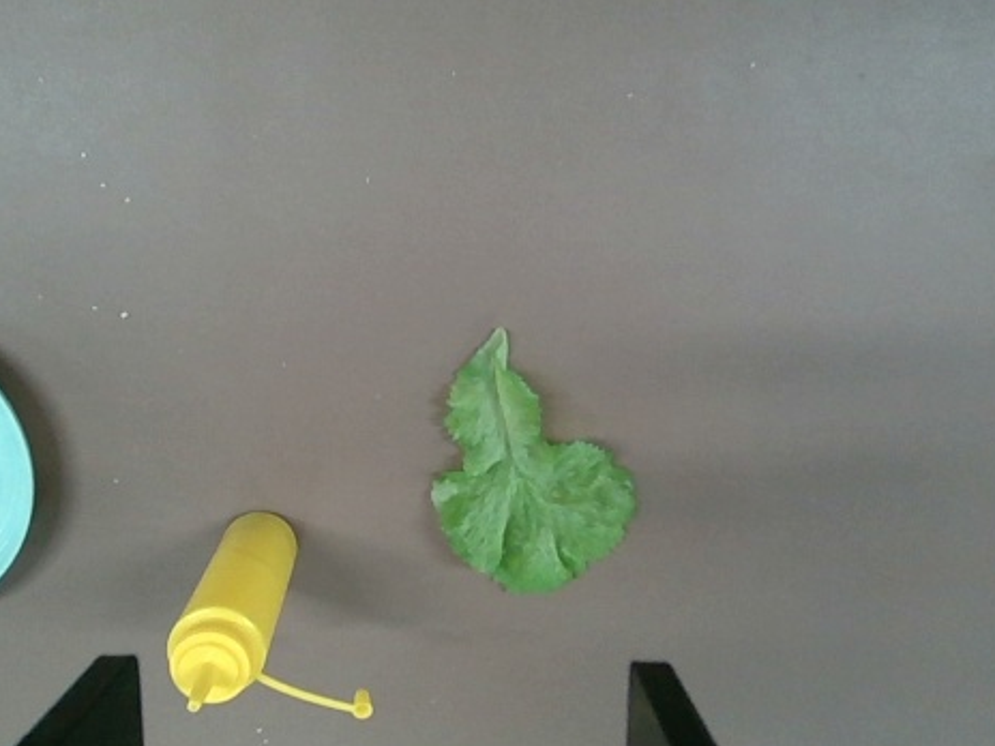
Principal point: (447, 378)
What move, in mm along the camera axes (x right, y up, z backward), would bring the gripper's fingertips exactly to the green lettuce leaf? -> (66, -23, -361)
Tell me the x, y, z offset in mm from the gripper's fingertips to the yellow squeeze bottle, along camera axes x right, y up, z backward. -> (-92, -57, -219)
